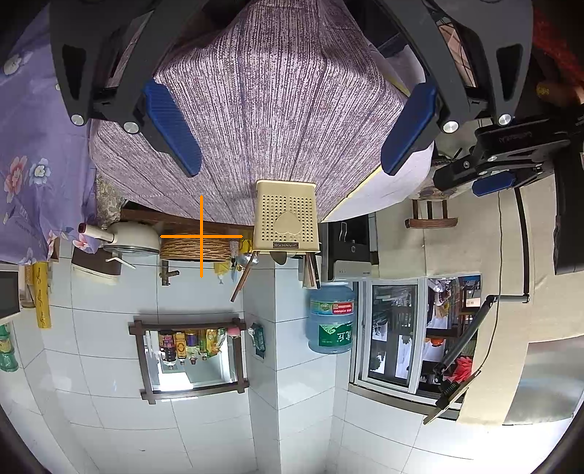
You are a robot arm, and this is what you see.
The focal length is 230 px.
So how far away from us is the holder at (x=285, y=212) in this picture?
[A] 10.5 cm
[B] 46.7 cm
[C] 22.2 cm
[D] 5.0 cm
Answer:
[B]
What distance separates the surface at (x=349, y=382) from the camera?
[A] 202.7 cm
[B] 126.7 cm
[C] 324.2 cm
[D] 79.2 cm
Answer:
[B]
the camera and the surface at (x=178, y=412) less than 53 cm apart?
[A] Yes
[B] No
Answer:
[B]
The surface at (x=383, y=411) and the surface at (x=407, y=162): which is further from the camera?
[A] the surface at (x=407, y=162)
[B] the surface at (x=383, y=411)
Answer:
[B]
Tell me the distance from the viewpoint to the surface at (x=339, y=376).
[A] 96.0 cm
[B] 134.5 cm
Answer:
[B]
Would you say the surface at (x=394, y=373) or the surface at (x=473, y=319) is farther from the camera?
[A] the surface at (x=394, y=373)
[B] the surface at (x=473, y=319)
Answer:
[A]
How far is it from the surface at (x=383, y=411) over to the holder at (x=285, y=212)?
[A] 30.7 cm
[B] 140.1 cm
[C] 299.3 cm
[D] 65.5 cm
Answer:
[B]
